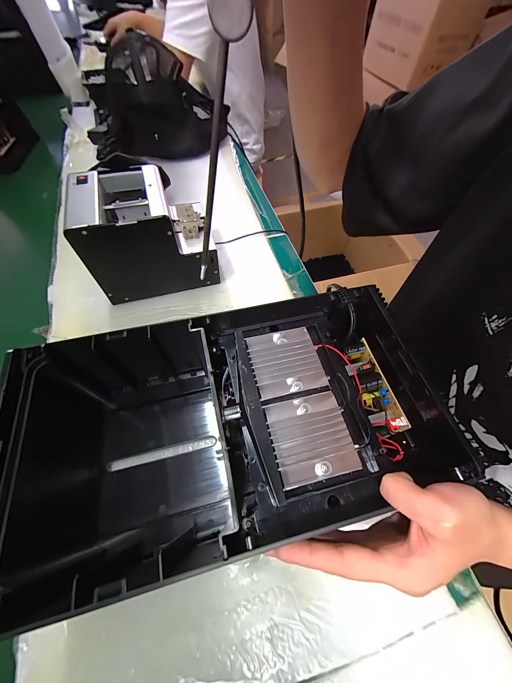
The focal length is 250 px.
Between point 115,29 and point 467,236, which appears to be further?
point 115,29

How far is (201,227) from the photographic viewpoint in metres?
0.401

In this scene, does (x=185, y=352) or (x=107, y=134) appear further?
(x=107, y=134)

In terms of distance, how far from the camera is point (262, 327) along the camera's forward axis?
0.289 meters

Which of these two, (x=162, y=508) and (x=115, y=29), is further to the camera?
(x=115, y=29)

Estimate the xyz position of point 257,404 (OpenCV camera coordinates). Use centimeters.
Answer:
(0.2, 5.5, 21.9)

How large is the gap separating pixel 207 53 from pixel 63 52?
410 millimetres

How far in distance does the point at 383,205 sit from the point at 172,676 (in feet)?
1.576

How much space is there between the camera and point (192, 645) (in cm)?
23.0

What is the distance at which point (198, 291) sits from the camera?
43.9cm

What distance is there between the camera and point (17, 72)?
79.1 centimetres

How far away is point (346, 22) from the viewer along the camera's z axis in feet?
0.539

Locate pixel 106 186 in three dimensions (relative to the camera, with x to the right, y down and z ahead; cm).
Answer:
(-21.9, -22.7, 37.3)

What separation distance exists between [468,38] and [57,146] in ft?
8.256

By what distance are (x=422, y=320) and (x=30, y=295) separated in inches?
31.08

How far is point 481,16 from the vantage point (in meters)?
1.616

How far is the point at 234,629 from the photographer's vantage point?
0.775ft

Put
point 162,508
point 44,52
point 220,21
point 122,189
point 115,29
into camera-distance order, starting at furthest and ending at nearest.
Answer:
point 115,29
point 44,52
point 122,189
point 162,508
point 220,21

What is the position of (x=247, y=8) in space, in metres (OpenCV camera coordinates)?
(-0.004, -0.141, 0.108)

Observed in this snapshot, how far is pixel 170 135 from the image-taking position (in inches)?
23.16

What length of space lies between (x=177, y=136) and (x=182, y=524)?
2.483 ft

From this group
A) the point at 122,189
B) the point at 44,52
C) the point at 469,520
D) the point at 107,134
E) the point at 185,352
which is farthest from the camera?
the point at 44,52

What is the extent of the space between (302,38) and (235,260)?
32.8cm
